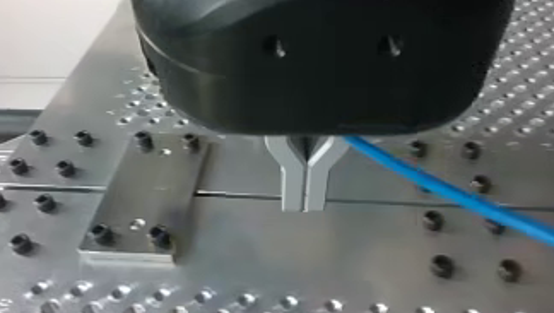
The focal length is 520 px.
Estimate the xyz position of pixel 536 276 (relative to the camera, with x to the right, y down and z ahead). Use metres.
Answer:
(0.121, 0.056, 0.245)

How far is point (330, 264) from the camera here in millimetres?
253

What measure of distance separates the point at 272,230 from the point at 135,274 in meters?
0.07

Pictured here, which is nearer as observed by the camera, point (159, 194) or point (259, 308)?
point (259, 308)

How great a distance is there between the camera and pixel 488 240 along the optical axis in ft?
0.86

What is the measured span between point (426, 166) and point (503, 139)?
5.8 centimetres

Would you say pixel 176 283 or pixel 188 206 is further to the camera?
pixel 188 206

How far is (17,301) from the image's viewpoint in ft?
0.79

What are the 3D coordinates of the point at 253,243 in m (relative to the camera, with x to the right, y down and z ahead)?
(-0.012, 0.045, 0.265)

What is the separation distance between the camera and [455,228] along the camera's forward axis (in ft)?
0.88

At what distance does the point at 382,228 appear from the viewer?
271 mm

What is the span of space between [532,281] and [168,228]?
0.18 meters

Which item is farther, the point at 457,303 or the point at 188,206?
the point at 188,206

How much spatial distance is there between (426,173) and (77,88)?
0.26m

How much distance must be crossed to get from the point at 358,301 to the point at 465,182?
0.11 metres

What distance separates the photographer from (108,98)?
37.7cm

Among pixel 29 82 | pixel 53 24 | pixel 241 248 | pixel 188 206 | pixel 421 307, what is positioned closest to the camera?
pixel 421 307

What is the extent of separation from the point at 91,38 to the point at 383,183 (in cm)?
146.2

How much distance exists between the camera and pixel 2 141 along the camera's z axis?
0.41 m

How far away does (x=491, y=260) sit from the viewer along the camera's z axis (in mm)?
252

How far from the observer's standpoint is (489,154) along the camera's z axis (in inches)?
12.41

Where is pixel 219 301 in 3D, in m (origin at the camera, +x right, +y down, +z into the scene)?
(-0.026, 0.067, 0.238)

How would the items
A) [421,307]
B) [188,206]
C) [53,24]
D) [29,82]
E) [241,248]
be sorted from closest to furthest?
[421,307]
[241,248]
[188,206]
[53,24]
[29,82]
